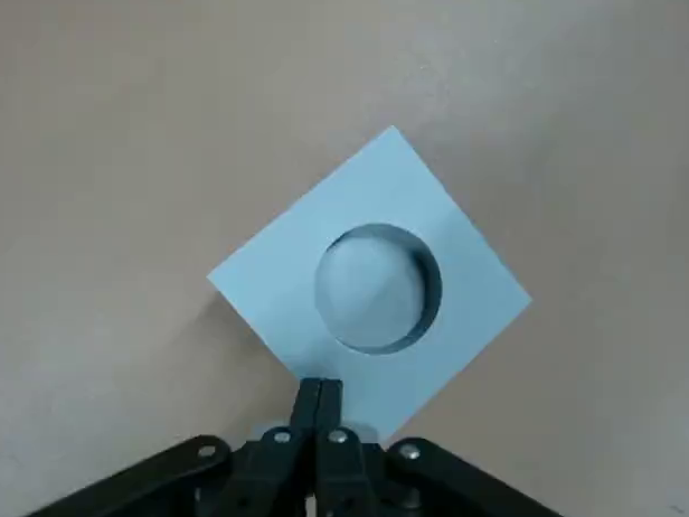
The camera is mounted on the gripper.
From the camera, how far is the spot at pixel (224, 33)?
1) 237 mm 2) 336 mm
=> 1)
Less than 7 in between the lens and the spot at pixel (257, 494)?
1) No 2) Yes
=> 2)
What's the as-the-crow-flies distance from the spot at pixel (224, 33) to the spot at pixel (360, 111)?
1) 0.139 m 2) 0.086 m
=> 2)
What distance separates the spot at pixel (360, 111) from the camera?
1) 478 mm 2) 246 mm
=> 2)
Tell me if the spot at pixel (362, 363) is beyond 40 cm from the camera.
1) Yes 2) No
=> 2)
